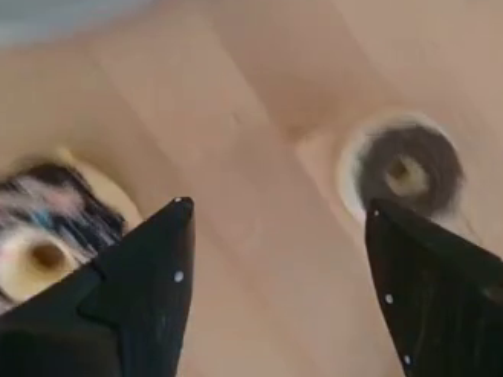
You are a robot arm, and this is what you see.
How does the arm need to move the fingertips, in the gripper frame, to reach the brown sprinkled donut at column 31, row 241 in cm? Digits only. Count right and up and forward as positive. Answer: -9.4, -4.9, 7.0
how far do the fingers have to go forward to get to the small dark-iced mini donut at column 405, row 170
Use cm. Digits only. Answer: 7.9
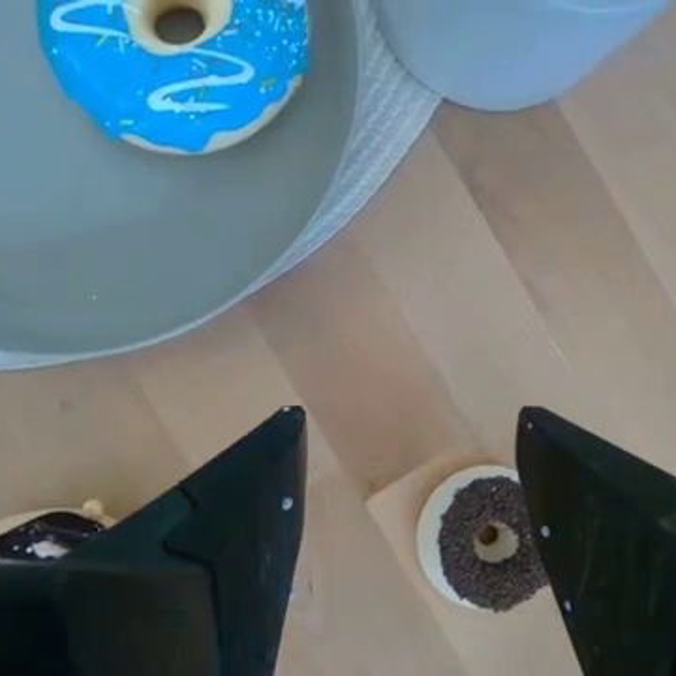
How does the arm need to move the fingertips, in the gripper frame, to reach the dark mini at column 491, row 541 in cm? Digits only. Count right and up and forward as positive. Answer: 3.0, -8.0, 7.1
